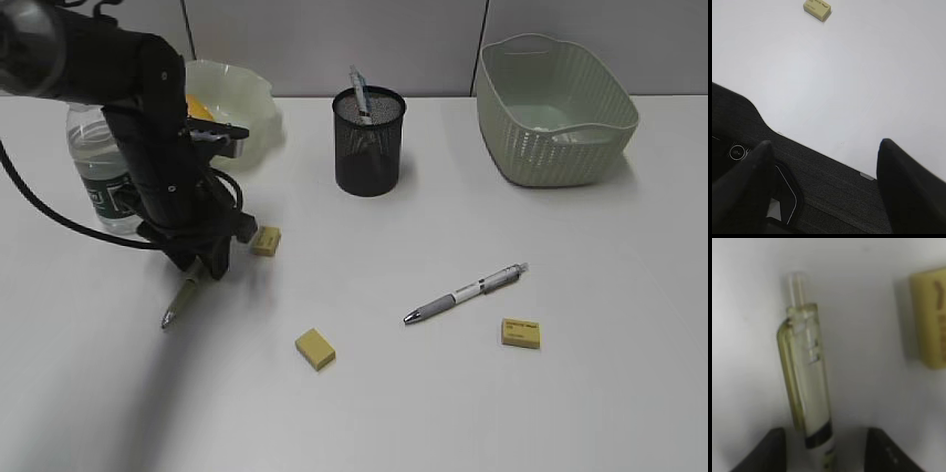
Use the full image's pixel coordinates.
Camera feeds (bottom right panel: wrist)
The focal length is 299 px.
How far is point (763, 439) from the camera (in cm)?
10.6
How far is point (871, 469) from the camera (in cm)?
10.6
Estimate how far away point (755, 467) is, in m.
0.086
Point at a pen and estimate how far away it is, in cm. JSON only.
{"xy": [809, 417], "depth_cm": 11.2}
